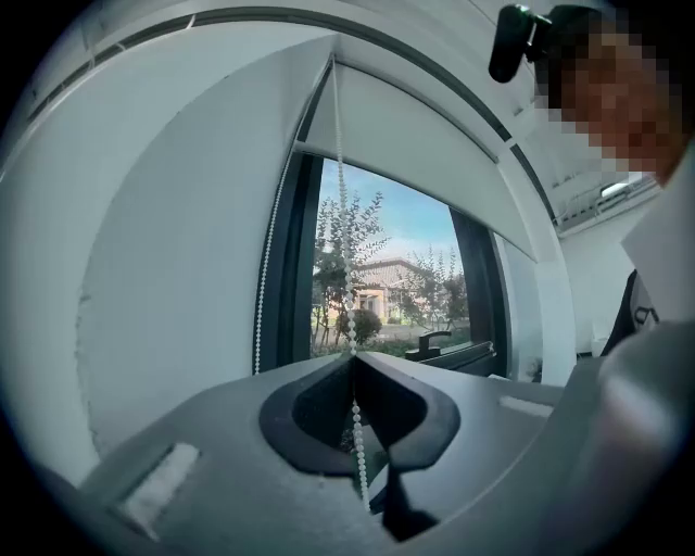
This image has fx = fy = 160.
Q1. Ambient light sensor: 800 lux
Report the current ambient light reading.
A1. 800 lux

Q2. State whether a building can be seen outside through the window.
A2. Yes, a building is visible outside beyond the greenery.

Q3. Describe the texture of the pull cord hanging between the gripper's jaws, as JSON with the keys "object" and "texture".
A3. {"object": "pull cord", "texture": "beaded"}

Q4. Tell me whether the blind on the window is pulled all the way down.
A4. No, only partway.

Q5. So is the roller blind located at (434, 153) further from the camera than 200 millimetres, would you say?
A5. yep

